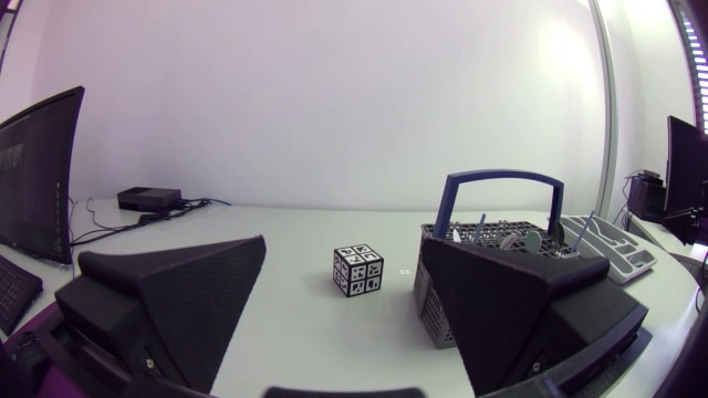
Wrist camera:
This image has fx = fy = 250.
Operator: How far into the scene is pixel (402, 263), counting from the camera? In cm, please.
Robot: 47.5 cm
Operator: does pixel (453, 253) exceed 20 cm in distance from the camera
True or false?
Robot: false
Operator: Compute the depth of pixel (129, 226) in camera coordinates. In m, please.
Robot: 0.493 m
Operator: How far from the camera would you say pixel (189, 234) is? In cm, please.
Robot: 53.0 cm
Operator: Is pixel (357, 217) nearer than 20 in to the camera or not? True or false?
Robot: false
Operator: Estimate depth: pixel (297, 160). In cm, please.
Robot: 78.2 cm
